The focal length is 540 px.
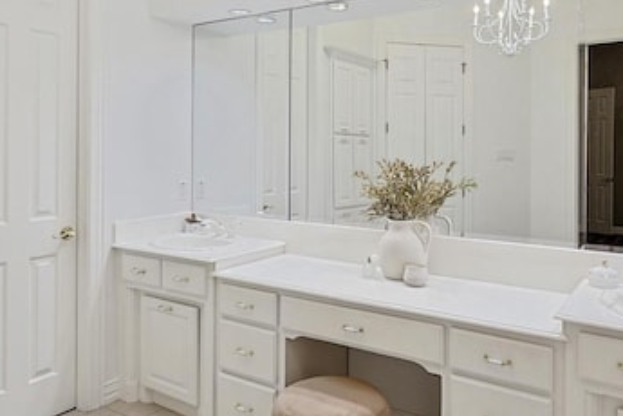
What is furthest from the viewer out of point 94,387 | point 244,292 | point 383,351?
point 94,387

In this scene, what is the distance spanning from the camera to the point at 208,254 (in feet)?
9.17

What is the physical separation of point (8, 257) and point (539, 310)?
2.40 m

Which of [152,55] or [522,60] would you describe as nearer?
[522,60]

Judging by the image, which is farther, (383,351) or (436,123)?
(436,123)

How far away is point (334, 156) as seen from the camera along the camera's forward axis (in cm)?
301

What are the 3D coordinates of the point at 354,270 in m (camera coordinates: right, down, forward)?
(0.22, 0.30, 2.69)

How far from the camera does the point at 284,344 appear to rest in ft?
7.92

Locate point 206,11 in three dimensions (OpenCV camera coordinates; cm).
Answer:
(-61, -115, 305)

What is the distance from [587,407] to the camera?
1712mm

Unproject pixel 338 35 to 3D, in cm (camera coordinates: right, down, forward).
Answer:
(15, -97, 293)

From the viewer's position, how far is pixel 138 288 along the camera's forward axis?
3012 millimetres

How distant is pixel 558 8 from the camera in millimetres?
2250

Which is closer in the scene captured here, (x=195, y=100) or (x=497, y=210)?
(x=497, y=210)

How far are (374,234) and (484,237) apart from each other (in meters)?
0.55

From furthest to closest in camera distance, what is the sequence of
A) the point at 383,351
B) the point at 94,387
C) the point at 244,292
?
1. the point at 94,387
2. the point at 244,292
3. the point at 383,351

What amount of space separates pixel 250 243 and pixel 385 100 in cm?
111

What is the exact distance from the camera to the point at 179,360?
285 cm

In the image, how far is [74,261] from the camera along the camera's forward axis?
2995 mm

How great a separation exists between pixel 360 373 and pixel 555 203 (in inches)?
51.3

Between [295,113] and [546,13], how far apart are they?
1471mm

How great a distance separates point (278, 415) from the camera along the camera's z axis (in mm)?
2062

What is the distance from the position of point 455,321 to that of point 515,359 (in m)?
0.22
